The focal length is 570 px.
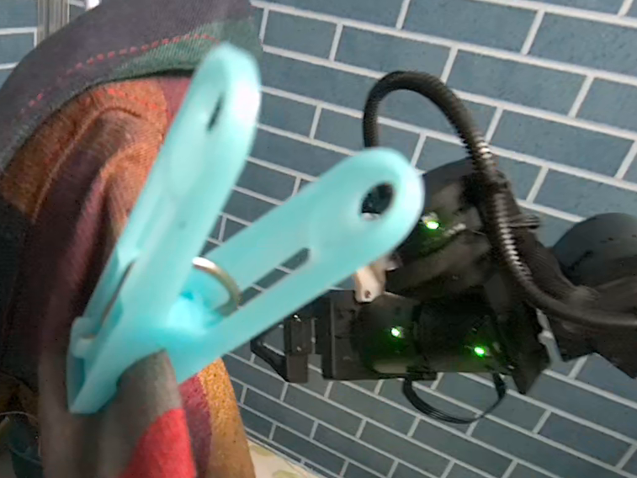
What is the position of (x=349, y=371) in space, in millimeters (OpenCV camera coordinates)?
(22, 98, 453)

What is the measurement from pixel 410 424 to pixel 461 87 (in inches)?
16.49

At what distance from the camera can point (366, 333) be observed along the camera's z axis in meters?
0.444

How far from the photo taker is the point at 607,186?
71.2cm

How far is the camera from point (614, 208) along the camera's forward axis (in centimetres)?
71.5

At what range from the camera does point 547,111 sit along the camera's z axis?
0.708m

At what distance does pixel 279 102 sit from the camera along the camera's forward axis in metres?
0.786

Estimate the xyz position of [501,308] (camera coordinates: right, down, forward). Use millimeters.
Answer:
(104, 43, 385)

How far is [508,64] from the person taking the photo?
2.318 ft

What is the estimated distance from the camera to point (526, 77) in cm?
70.3

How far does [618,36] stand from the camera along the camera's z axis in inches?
26.57

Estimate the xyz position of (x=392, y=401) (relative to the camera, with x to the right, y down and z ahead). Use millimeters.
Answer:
(101, 223, 847)

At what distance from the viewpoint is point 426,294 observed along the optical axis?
0.403 metres
